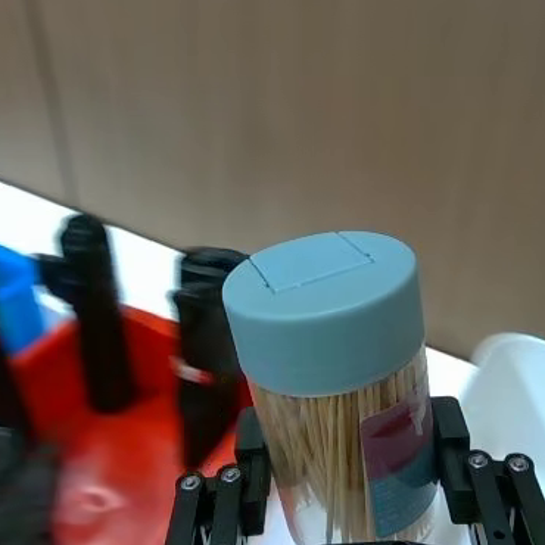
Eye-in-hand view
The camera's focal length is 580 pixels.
1. What does the pale blue lid at x=321, y=307 measure across? Report lengths in centimetres.
About 4.2 cm.
